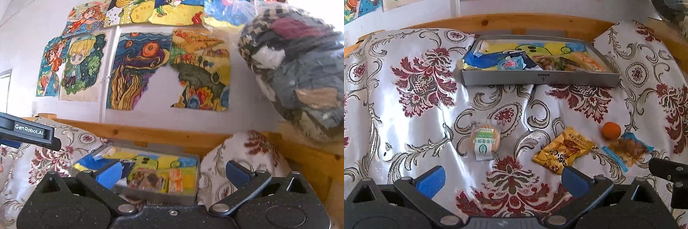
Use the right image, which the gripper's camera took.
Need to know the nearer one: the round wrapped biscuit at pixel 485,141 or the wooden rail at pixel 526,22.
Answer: The round wrapped biscuit
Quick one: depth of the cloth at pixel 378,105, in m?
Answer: 0.253 m
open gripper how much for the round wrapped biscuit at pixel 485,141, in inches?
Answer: 1.7 in
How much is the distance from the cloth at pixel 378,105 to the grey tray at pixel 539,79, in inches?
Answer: 12.2 in
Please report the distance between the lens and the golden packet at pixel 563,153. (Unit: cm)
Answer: 27.7 cm
